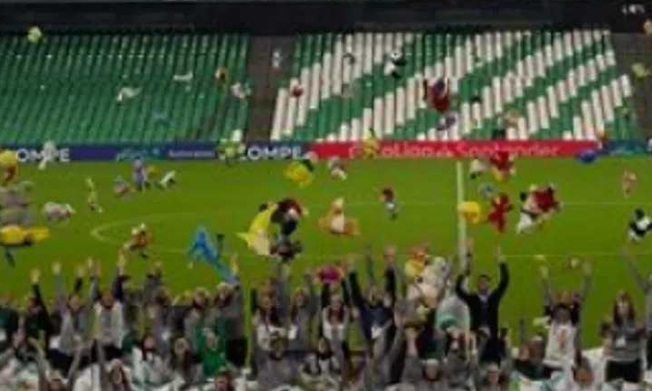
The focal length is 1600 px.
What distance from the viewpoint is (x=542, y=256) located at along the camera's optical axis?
33.3m

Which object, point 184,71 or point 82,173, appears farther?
point 184,71

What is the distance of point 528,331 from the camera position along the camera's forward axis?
22073mm

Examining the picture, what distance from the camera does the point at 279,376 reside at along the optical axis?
1864 centimetres

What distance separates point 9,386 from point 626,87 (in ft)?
141

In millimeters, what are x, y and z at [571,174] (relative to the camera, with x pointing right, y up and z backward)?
(7409, 620, -48068)

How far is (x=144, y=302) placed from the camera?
826 inches

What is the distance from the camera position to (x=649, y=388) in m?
18.0

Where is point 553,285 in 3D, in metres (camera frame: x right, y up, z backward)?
(4.33, -1.72, -30.41)

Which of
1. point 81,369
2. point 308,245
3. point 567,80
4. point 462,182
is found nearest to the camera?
point 81,369

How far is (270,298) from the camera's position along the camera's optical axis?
1985 cm

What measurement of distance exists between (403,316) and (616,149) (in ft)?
118

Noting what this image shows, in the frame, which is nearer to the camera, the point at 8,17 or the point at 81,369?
the point at 81,369

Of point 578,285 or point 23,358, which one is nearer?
point 23,358

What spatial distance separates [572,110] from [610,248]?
75.7 feet

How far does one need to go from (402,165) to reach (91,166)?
402 inches

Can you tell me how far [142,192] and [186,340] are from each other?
2674 cm

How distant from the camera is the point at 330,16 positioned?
6548 centimetres

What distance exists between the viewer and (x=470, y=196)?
43.7m

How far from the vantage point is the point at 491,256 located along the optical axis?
33.4 metres

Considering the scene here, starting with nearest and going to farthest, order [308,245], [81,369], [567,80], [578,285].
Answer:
[81,369] → [578,285] → [308,245] → [567,80]

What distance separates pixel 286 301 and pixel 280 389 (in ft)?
5.79

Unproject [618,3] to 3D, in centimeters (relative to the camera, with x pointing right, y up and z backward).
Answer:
(1190, 783, -6452)
